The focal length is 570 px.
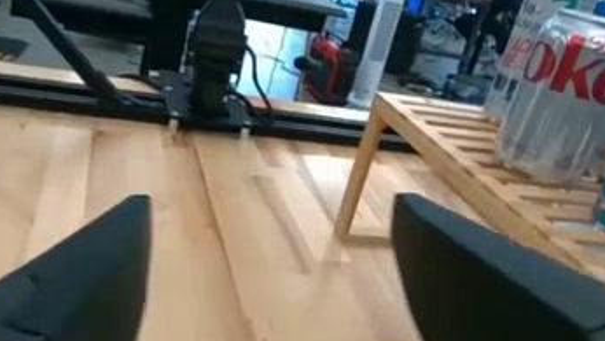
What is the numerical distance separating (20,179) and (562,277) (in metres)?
0.593

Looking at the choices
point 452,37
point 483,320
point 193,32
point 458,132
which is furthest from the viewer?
point 452,37

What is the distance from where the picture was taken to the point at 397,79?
191.28 inches

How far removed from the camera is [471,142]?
509mm

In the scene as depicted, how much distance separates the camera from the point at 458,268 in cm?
8.7

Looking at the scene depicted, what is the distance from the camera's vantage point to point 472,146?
0.506 metres

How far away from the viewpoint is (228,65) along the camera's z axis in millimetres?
799

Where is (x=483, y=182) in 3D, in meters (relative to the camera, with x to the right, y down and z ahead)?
(0.128, 0.007, 0.433)

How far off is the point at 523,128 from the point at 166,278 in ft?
1.033

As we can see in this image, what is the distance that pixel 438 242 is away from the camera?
3.61 inches

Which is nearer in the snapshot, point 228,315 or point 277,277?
point 228,315

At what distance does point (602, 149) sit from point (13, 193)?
1.713 ft

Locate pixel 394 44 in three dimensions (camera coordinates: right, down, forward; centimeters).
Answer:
(73.8, -104.2, 473.4)

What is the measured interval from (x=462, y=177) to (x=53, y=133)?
497 mm

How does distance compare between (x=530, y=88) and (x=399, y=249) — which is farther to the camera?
(x=530, y=88)

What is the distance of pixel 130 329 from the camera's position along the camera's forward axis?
0.295ft

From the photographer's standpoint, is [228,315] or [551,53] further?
[228,315]

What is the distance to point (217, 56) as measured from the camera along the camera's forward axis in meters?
0.786

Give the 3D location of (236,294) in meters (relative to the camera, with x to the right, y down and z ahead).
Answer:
(-0.059, 0.108, 0.507)

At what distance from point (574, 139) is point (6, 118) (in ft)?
2.074

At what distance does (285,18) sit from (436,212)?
1.180 meters

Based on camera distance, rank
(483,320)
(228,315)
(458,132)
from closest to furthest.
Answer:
(483,320)
(228,315)
(458,132)

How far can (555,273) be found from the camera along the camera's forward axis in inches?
3.09
